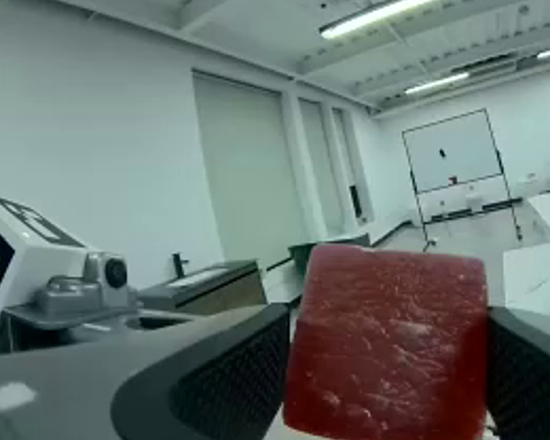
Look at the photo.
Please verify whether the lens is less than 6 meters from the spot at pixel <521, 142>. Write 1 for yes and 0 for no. 1
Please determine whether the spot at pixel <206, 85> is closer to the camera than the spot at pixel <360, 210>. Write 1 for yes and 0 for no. 1
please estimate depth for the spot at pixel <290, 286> 3.63 meters
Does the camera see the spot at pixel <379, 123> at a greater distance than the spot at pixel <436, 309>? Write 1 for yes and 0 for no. 1
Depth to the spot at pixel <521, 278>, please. 0.75 meters
